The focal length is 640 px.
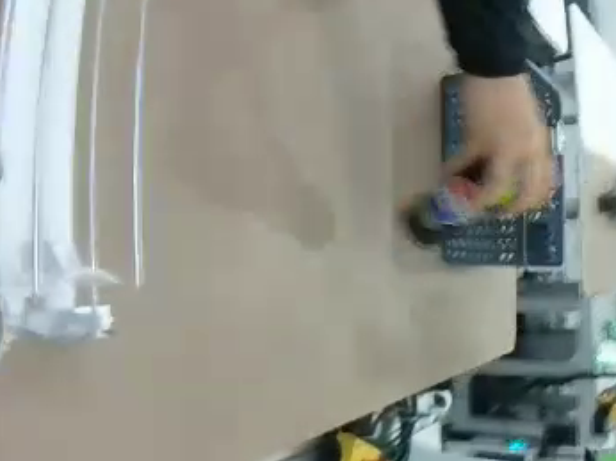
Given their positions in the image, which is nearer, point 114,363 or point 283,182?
point 114,363

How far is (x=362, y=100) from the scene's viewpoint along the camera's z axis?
750 mm

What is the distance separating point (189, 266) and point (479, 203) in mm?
315

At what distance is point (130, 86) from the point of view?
0.482 m

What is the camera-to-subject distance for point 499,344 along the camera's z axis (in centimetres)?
110.1

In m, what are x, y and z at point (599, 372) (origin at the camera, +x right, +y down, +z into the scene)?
(1.169, 0.563, 2.360)

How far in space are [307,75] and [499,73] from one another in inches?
7.93

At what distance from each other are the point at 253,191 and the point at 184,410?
0.207m

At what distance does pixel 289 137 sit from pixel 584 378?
219.8 centimetres

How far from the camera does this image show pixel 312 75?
0.669m

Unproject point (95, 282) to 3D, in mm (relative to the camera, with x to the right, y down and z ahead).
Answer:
(-155, 34, 450)

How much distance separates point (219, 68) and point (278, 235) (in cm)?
16.8

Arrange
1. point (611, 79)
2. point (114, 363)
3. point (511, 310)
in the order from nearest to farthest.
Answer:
point (114, 363) < point (511, 310) < point (611, 79)

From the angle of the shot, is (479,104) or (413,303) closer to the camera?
(479,104)

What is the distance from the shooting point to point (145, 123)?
0.491 meters

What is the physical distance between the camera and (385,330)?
771mm

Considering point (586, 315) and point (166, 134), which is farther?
point (586, 315)

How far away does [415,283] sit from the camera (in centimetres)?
84.5

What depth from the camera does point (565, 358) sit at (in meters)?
2.739

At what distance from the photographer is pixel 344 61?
722 millimetres

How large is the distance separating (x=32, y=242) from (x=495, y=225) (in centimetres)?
66.4

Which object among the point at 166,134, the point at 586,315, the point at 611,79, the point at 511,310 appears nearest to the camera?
the point at 166,134

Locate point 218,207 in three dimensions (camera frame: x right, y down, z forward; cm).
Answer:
(-7.8, -2.1, 55.3)
